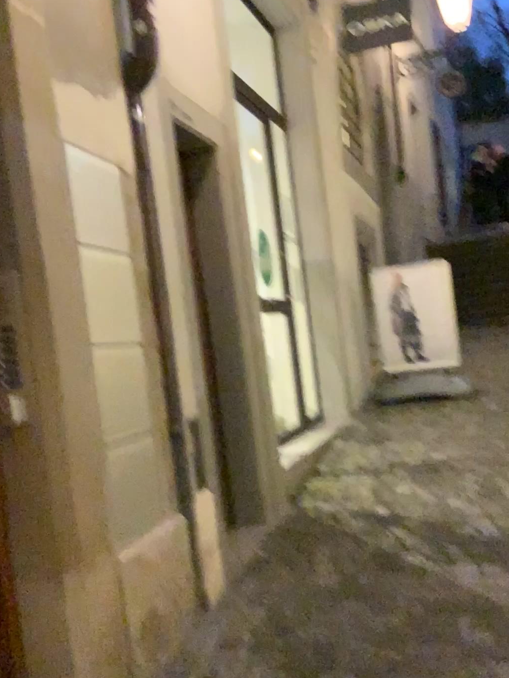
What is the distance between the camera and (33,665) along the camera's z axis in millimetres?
2232

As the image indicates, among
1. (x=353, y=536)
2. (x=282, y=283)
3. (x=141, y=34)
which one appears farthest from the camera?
(x=282, y=283)

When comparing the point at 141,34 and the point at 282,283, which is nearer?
the point at 141,34

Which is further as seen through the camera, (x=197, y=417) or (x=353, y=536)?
(x=353, y=536)

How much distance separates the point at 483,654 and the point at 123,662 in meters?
1.12

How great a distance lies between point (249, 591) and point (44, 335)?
1454mm

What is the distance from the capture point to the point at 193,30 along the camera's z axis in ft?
12.0

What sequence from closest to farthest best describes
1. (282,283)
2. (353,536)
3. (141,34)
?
(141,34), (353,536), (282,283)

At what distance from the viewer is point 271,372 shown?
456cm

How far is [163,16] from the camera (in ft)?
11.9

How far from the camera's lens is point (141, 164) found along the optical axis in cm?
296

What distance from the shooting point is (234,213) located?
3.95 meters

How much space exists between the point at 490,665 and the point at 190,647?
0.98 m

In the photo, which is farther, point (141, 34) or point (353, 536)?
point (353, 536)

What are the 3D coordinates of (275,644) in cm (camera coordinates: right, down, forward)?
(7, 103, 266)

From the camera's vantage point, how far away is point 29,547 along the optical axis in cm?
222

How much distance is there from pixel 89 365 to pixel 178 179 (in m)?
1.77

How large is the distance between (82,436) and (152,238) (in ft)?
3.19

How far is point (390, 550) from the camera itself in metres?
3.38

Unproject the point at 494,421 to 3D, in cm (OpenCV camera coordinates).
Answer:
(150, 51, 491)

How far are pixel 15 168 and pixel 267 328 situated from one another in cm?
248

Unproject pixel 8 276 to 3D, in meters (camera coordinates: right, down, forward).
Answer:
(-0.68, -0.17, 2.21)

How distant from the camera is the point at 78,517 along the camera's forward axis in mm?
2230
